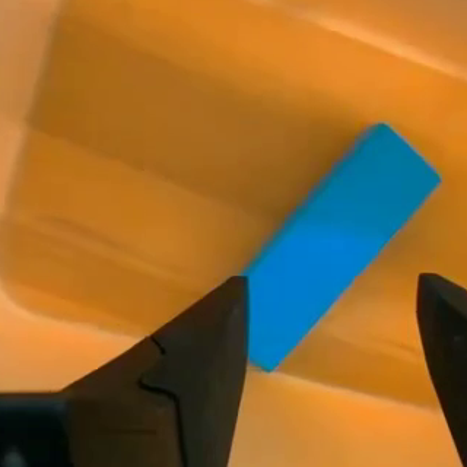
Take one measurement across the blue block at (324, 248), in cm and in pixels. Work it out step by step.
Real span ≈ 2.6 cm
Opposite edges: (289, 217), (356, 276)
Span in the image = √((356 − 289)² + (276 − 217)²) = 89 px
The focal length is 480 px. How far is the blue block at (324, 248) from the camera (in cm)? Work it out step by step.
Depth = focal length × real span / span in the image = 480 × 2.6 / 89 = 14.0 cm
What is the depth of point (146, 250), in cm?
14.6
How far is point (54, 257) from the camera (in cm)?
14.2
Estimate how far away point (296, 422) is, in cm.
16.0
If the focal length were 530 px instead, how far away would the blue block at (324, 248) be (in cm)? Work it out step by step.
Depth = focal length × real span / span in the image = 530 × 2.6 / 89 = 15.5 cm
